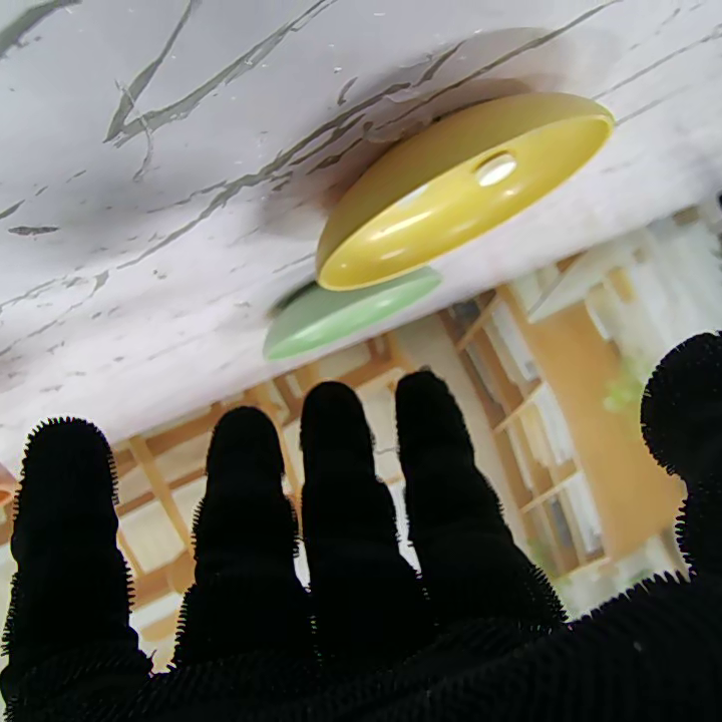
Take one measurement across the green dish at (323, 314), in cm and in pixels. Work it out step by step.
Physical size ≈ 8.1 cm
Opposite edges: (266, 338), (426, 267)
Size in pixels = sqrt((426 - 266)^2 + (338 - 267)^2) = 175 px
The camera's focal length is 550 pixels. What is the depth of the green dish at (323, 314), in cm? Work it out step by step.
Depth = focal length * physical size / size in pixels = 550 * 8.1 / 175 = 25.5 cm
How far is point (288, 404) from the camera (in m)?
0.586
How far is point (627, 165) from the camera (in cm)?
29.2
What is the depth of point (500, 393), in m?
0.694
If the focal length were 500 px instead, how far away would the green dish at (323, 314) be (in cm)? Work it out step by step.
Depth = focal length * physical size / size in pixels = 500 * 8.1 / 175 = 23.1 cm
